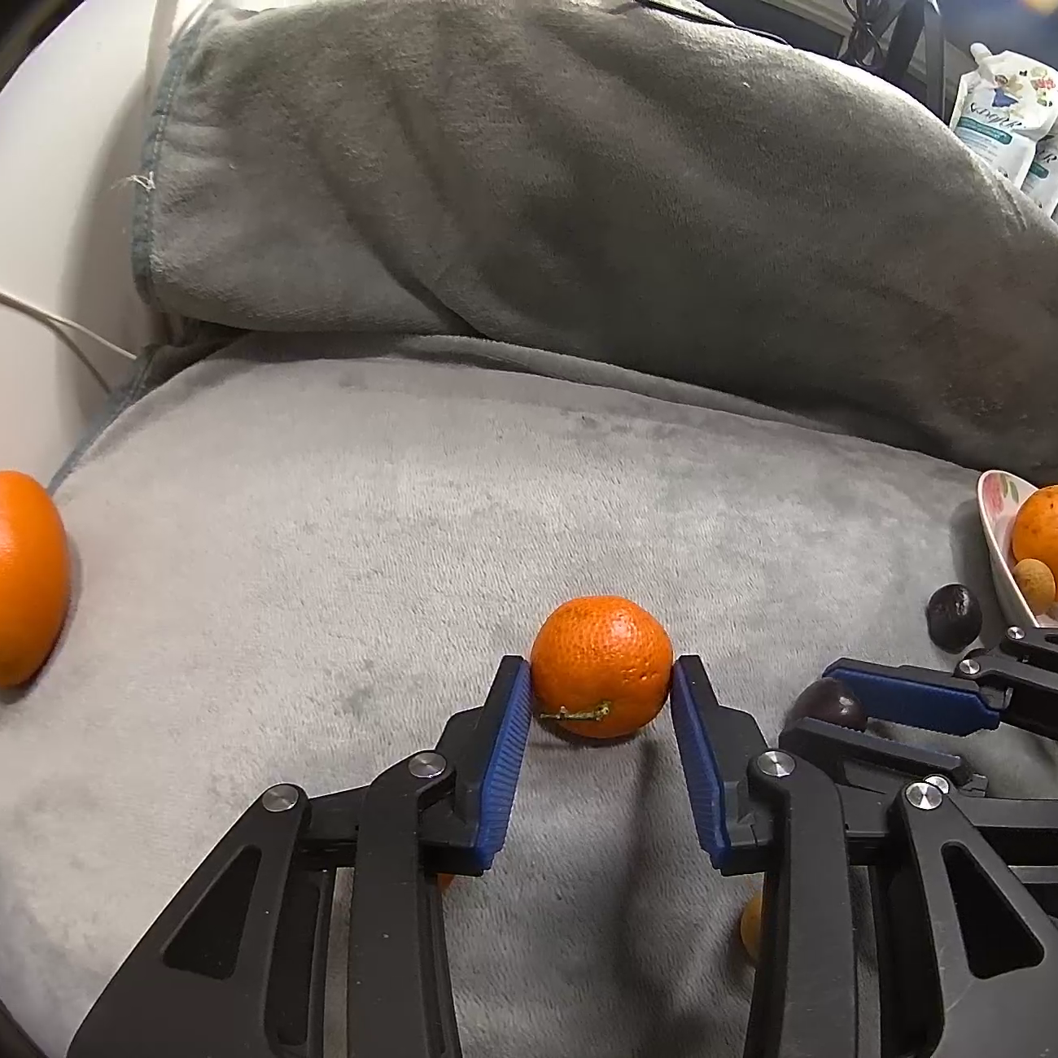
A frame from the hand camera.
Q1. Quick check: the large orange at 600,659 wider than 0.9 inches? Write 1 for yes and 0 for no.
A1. 1

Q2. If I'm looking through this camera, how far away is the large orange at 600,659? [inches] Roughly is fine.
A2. approx. 4 inches

